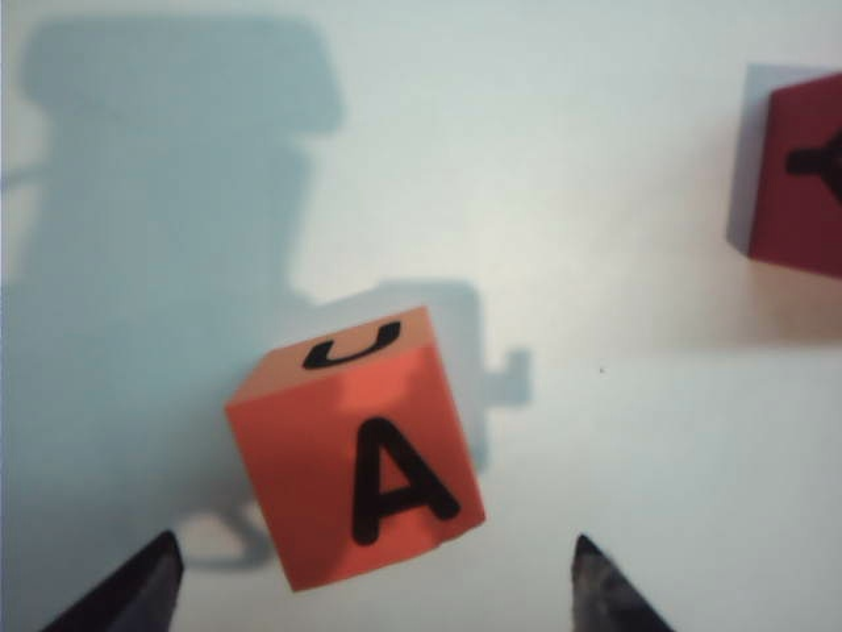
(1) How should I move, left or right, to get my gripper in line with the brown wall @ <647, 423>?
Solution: I'd need a view that shows the brown wall, and this one doesn't.
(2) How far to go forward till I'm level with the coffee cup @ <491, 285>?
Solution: This photo doesn't show any coffee cup.
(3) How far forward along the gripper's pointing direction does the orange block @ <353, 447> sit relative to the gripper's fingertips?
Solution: 4.6 centimeters along the approach axis.
